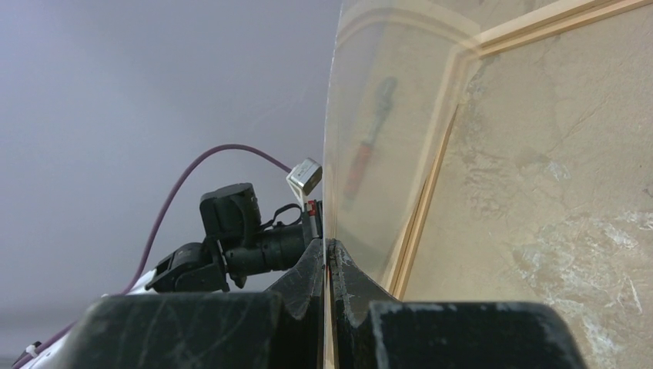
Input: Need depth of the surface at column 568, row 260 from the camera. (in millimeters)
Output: roughly 254 mm
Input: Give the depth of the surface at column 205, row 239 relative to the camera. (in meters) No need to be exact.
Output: roughly 0.42 m
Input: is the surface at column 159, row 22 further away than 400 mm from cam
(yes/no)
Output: yes
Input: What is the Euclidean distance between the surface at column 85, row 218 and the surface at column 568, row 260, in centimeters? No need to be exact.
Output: roughly 76 cm
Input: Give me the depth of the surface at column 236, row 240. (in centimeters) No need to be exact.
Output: roughly 42 cm
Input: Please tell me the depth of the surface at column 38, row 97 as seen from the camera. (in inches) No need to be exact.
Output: roughly 22 in
